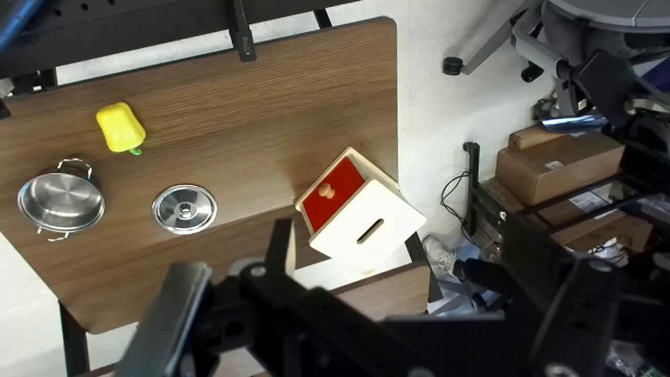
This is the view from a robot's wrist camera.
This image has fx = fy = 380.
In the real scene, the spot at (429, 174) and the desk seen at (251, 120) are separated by 1.097 m, point to point.
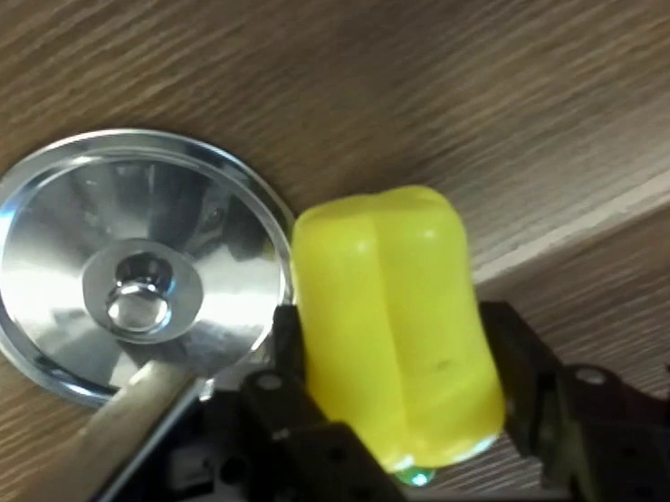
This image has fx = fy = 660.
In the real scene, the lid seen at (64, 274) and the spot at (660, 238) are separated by 0.178 m, point to point.
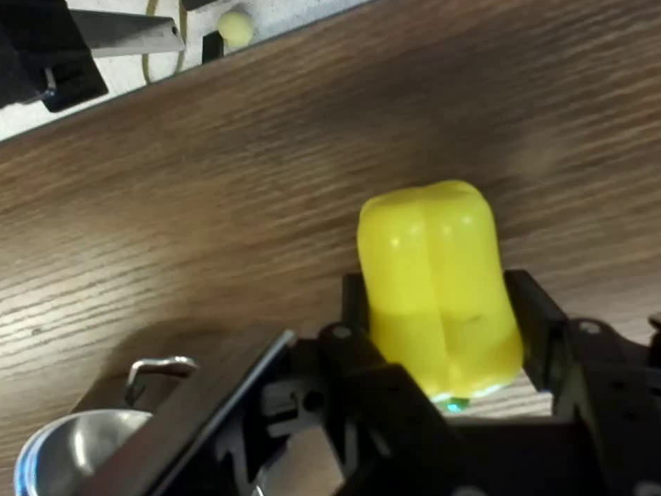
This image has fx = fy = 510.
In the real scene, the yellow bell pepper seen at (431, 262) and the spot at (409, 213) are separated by 0.014 m, point to point.
